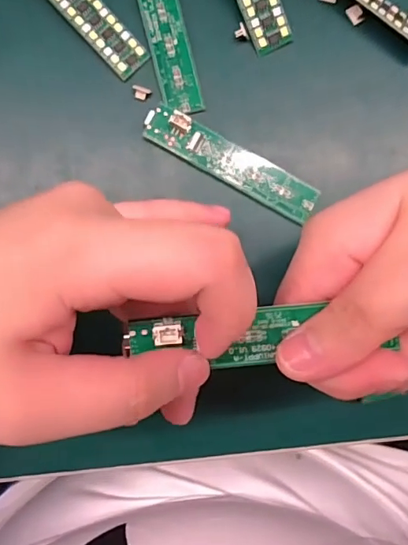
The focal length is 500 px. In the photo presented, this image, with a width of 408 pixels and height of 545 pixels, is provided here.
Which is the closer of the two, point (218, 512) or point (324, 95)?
point (324, 95)

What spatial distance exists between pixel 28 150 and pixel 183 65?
8.0 cm

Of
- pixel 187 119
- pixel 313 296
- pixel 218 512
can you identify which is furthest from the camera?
pixel 218 512

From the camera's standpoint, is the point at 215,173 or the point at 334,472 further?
the point at 334,472

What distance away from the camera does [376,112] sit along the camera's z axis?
234 millimetres

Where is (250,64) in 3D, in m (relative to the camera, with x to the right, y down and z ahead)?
(0.021, -0.095, 0.230)

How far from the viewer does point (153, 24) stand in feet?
0.735

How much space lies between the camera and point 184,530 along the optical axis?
262mm

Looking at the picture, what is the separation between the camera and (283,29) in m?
0.228

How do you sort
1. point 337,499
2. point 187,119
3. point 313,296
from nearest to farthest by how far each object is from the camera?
point 313,296
point 187,119
point 337,499

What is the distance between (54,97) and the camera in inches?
9.04

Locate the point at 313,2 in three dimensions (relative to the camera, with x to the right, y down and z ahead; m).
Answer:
(0.050, -0.124, 0.233)

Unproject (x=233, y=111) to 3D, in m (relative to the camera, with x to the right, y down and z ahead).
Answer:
(0.013, -0.073, 0.229)

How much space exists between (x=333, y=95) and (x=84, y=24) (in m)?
0.117

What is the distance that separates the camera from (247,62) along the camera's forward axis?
0.229 m

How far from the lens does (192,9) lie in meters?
0.227

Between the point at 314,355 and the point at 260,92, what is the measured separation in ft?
0.447

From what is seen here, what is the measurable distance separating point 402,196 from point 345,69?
0.113 meters

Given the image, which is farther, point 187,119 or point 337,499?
point 337,499

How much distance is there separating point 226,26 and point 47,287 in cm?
16.6

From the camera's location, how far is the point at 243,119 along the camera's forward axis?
0.752 feet

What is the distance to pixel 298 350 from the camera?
14.7 centimetres
